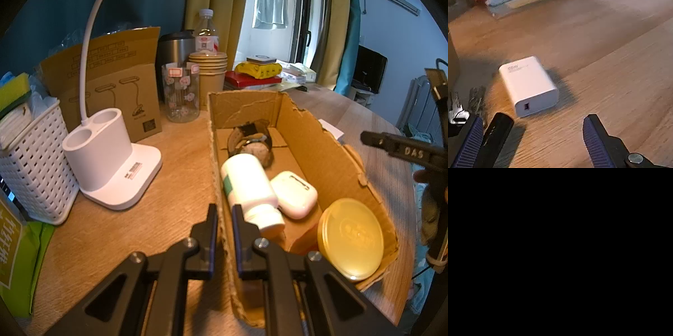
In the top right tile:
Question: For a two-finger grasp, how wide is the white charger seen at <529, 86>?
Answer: 4.6cm

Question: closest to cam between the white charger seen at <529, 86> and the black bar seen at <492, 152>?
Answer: the black bar

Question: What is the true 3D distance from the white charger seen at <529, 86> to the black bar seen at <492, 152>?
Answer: 7.4cm

